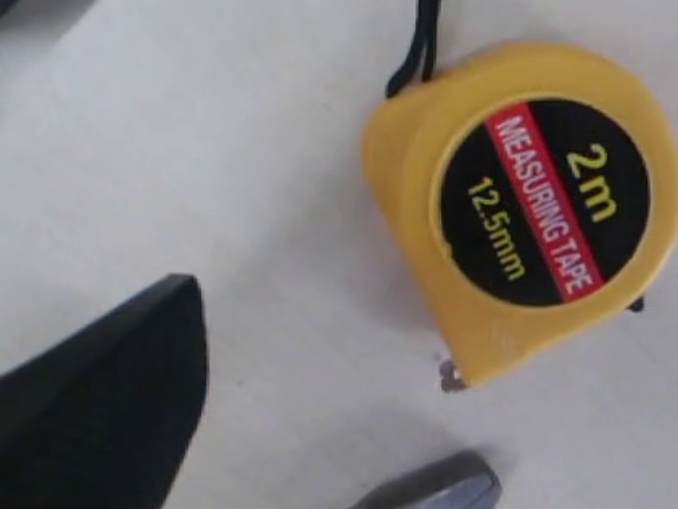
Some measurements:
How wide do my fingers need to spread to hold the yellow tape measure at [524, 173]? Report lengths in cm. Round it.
About 6 centimetres.

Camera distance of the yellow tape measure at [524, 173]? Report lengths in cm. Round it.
Approximately 16 centimetres.

